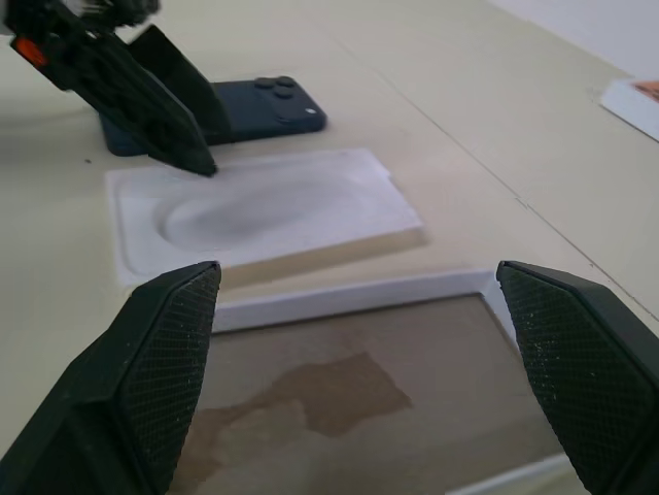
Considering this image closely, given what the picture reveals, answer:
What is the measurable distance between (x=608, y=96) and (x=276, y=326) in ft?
1.496

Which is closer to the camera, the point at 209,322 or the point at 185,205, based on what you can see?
the point at 209,322

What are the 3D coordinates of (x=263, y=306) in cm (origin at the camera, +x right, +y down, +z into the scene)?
(-2.8, 2.8, 18.9)

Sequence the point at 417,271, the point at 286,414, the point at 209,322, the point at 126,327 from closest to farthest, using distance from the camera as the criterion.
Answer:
1. the point at 126,327
2. the point at 209,322
3. the point at 286,414
4. the point at 417,271

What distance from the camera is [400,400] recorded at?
0.176m

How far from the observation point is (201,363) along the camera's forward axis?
8.7cm

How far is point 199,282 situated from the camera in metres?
0.086

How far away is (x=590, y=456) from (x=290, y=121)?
280 millimetres

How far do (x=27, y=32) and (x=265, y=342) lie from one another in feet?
0.534

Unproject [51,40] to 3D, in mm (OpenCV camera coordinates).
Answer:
(-112, -85, 165)

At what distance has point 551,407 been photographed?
0.078 meters

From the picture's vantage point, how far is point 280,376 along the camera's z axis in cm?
17.6

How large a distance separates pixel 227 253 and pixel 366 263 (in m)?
0.076

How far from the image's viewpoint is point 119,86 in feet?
0.580

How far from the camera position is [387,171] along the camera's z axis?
298 millimetres

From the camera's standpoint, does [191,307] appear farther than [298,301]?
No

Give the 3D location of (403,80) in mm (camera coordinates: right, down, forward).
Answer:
(81, -170, 413)

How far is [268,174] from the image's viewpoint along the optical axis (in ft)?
0.877

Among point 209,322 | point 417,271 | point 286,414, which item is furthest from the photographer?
point 417,271

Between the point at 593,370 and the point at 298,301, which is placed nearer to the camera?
the point at 593,370

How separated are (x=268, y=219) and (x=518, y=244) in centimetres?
16.1

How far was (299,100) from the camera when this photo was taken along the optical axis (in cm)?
32.7

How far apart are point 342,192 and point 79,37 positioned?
161 mm
